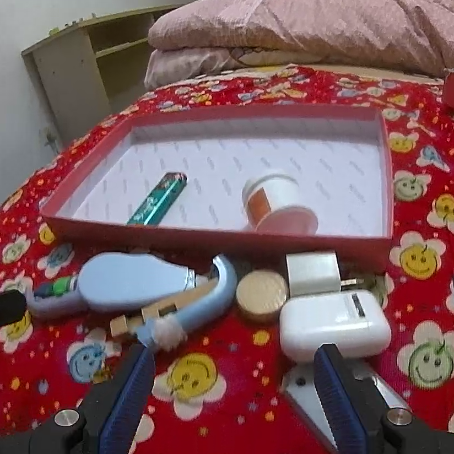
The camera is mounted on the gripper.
- The white container located at [273, 203] — how wide is it in reality?
1) 3.6 cm
2) 1.8 cm
3) 0.9 cm
- 1) 3.6 cm
- What is the depth value of the pink quilt located at [405, 29]?
1) 25.5 cm
2) 54.9 cm
3) 118.3 cm
- 2) 54.9 cm
- How far apart are the white container located at [273, 203] and the pink quilt located at [405, 29] in real space, point to point?
1) 69.4 cm
2) 34.6 cm
3) 24.4 cm
4) 49.0 cm
- 1) 69.4 cm
- Looking at this photo, what's the depth of the white container located at [273, 203]?
1) 11.3 cm
2) 19.8 cm
- 2) 19.8 cm
